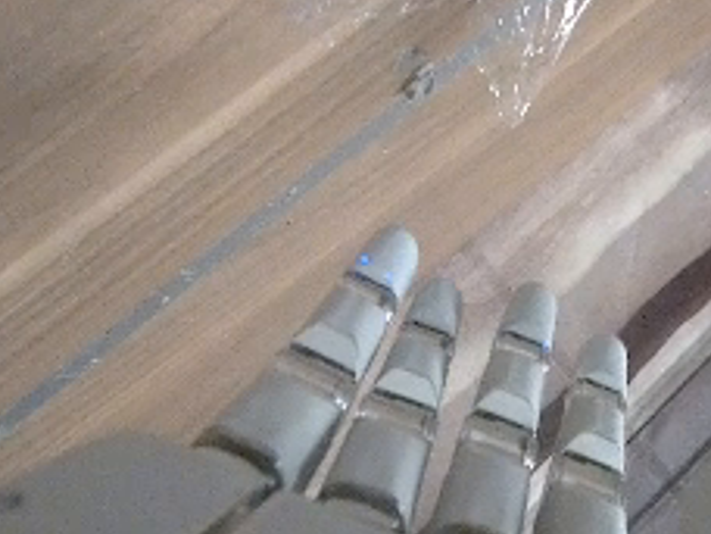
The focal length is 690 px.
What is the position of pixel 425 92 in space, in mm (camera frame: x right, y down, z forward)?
(39, -80, 366)

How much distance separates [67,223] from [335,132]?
0.392 ft

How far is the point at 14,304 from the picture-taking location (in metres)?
0.305

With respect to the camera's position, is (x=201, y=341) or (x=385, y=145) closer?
(x=385, y=145)

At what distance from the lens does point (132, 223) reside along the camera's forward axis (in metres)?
0.309

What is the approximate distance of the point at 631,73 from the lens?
1.760 ft

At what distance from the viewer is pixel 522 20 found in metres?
0.370

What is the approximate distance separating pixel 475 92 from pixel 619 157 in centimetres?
25.7

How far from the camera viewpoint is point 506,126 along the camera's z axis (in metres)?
0.465

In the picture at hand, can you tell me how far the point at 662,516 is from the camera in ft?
1.645

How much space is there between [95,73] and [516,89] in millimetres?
262

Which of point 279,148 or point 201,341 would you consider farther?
point 201,341

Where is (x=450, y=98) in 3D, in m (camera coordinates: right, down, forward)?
(0.055, -0.083, 0.387)

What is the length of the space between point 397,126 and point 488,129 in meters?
0.098

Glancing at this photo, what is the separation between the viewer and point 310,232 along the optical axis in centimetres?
41.1

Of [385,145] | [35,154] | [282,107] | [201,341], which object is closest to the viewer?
[35,154]

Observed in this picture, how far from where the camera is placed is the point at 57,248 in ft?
0.964

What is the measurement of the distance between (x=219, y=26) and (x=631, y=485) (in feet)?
1.441

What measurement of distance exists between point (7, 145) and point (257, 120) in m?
0.091

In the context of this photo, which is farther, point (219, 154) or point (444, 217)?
point (444, 217)

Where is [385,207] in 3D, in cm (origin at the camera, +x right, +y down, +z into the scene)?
(2.2, -3.2, 44.6)

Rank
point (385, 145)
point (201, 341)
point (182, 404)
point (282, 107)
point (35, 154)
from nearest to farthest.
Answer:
point (35, 154) < point (282, 107) < point (385, 145) < point (201, 341) < point (182, 404)

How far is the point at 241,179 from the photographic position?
33.2cm
